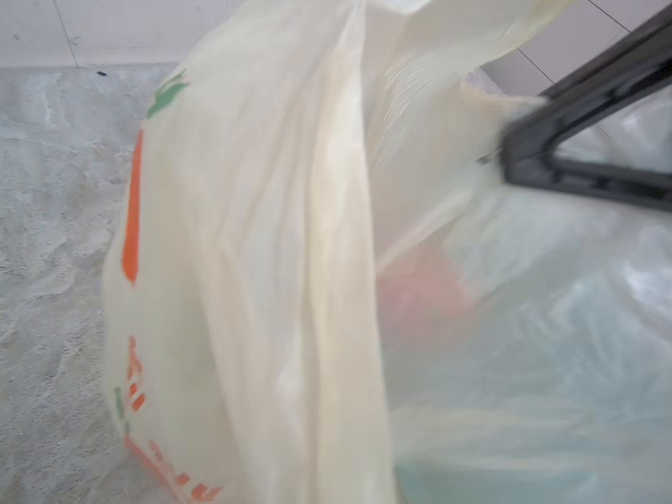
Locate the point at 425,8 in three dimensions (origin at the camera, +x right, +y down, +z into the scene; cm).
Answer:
(1.7, -4.4, 6.6)

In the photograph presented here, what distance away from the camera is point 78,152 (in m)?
0.363

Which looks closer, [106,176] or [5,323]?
[5,323]

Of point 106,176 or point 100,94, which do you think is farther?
point 100,94

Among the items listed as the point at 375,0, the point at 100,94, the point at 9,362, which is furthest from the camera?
the point at 100,94

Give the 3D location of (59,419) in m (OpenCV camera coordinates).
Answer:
(-0.203, 0.115, 0.252)

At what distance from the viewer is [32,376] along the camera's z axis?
0.260m

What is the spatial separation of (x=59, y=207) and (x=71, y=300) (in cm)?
9.5

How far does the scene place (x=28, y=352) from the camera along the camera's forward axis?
26.7cm

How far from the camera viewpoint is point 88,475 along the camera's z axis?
241mm

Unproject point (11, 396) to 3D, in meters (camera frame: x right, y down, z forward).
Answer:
(-0.237, 0.099, 0.251)

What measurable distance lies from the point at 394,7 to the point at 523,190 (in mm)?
59

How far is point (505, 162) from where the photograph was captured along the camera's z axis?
8.5cm

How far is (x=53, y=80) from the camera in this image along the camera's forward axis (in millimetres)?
405

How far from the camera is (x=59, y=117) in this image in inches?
14.89

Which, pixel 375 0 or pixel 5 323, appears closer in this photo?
pixel 375 0

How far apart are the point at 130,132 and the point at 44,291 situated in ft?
0.626

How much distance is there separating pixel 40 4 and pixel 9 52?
65 mm

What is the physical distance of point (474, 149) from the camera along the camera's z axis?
0.093 meters

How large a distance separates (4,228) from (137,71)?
0.245m

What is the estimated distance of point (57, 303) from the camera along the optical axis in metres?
0.289

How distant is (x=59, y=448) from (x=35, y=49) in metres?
0.441

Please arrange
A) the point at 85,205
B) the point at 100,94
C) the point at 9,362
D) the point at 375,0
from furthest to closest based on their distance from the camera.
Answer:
the point at 100,94, the point at 85,205, the point at 9,362, the point at 375,0
